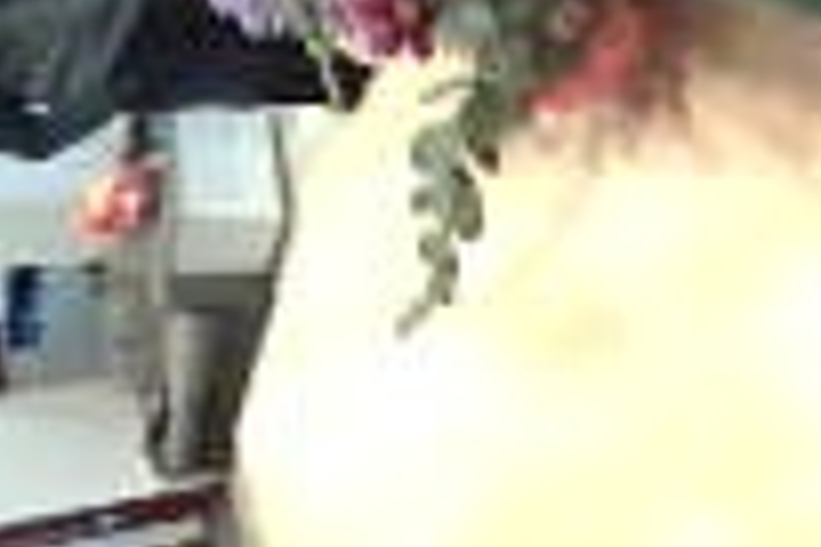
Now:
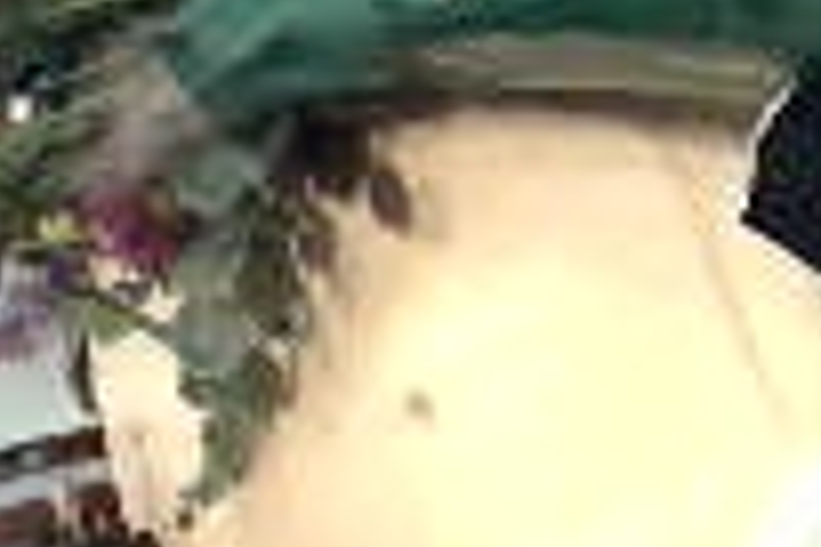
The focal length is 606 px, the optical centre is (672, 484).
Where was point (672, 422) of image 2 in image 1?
out of view
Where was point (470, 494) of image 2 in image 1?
out of view
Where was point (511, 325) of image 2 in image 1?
out of view
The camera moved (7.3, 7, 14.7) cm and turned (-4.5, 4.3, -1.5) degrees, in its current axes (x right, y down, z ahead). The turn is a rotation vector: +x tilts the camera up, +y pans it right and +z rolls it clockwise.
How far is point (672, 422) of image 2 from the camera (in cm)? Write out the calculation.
Match in image 1: out of view, so can't triangulate
Depth ≈ 9.5 cm
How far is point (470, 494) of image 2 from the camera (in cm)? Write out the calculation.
Match in image 1: out of view, so can't triangulate
Depth ≈ 13.0 cm
